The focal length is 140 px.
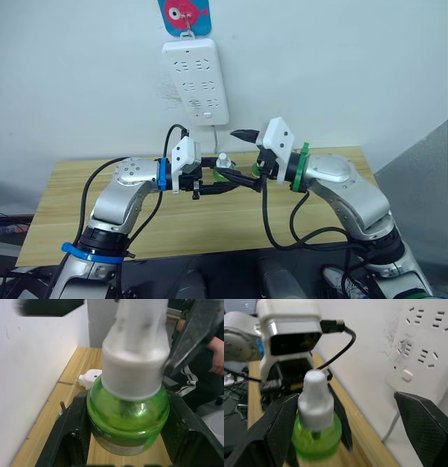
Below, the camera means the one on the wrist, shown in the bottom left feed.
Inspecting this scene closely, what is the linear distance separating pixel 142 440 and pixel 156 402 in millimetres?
18

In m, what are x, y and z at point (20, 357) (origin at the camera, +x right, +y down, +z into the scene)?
(-0.163, -0.044, 0.248)

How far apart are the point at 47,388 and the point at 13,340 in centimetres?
15.5

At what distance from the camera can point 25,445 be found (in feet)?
0.929

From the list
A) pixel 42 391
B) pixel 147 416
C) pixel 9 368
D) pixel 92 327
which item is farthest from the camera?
pixel 92 327

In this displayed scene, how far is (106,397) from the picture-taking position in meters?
0.060

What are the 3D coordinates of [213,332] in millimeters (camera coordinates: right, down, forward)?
(46, -23, 62)

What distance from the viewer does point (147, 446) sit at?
2.70 inches

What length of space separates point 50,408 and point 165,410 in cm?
34.1

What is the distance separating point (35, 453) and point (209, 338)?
326 millimetres

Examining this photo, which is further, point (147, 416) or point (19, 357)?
point (19, 357)

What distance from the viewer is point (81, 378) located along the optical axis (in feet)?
1.248

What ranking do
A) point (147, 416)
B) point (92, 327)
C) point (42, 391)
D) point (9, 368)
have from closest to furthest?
point (147, 416)
point (9, 368)
point (42, 391)
point (92, 327)

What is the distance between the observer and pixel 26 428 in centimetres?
29.4

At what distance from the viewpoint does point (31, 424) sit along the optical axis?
0.311 metres

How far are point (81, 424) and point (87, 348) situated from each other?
551 mm

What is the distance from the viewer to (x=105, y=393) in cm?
6.1

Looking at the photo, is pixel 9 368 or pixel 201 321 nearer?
pixel 201 321

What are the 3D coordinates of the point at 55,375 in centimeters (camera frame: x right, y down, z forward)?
(-16.1, -2.0, 39.7)

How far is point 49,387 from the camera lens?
0.373 m

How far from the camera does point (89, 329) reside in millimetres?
774

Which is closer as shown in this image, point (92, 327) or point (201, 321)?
point (201, 321)
